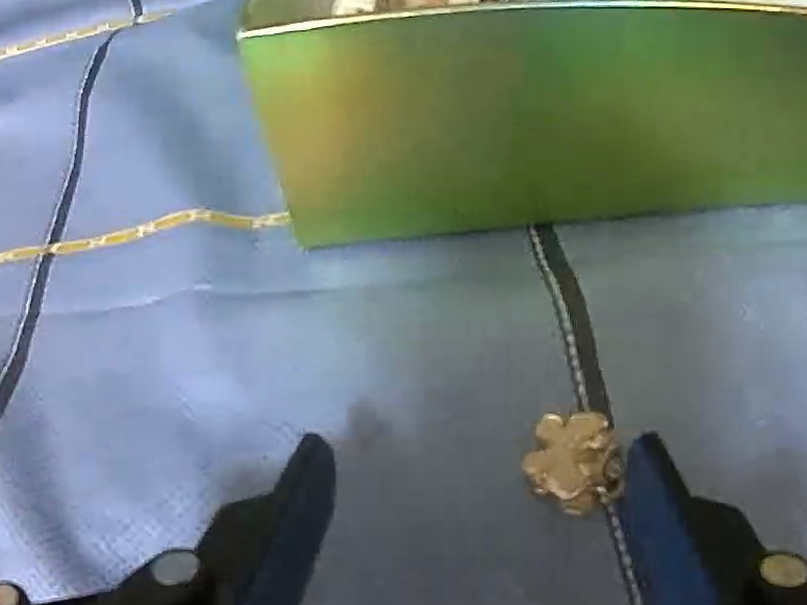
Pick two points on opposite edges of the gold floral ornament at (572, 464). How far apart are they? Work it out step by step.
Real span ~ 2.4 cm
Opposite edges: (569, 415), (576, 514)
Span in pixels = sqrt((576 - 569)**2 + (514 - 415)**2) = 99 px
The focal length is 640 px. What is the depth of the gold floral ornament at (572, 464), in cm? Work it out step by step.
Depth = focal length * real span / span in pixels = 640 * 2.4 / 99 = 15.5 cm
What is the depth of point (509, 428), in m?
0.151
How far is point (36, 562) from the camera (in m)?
0.120
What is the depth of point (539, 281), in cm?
17.5
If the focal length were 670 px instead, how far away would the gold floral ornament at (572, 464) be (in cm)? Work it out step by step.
Depth = focal length * real span / span in pixels = 670 * 2.4 / 99 = 16.2 cm
